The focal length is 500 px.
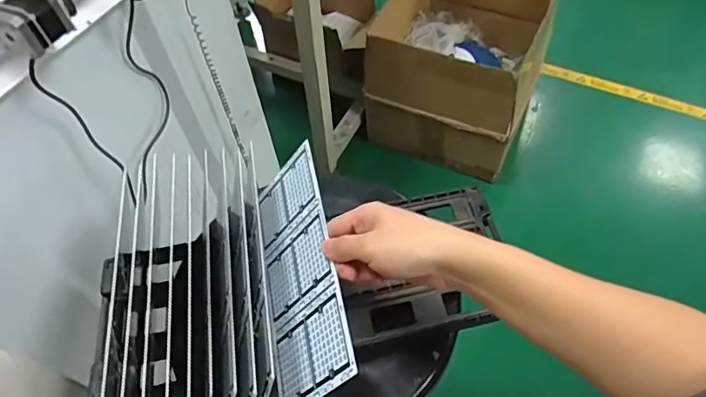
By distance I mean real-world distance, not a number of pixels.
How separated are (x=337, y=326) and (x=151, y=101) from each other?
19.59 inches

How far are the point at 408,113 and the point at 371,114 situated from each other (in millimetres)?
123

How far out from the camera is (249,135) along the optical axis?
0.997m

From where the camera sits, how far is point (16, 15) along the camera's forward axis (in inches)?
18.40

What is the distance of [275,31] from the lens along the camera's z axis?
1.601m

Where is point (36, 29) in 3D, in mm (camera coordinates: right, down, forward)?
(-287, -155, 479)

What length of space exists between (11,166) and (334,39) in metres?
0.963

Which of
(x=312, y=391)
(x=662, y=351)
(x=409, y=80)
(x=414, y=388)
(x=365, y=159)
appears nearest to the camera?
(x=662, y=351)

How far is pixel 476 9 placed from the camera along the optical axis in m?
1.606

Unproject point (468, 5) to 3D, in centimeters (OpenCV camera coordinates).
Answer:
(38.3, -63.7, 160.0)

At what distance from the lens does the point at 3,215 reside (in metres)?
0.587

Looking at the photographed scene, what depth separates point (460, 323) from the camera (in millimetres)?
516

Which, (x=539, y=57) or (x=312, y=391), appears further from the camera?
(x=539, y=57)

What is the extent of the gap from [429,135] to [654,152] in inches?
29.44

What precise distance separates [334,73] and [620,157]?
0.928 meters

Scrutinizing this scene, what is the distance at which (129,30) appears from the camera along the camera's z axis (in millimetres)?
657

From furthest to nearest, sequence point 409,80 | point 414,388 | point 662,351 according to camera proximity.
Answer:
point 409,80 → point 414,388 → point 662,351

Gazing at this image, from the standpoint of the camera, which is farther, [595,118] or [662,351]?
[595,118]

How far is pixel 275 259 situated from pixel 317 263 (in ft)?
0.248

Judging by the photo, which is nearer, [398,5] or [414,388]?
[414,388]

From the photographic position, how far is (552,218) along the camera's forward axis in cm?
150.6

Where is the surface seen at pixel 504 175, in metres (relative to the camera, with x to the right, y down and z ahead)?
(0.448, -0.068, 1.441)

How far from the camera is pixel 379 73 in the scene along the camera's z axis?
1.284 meters
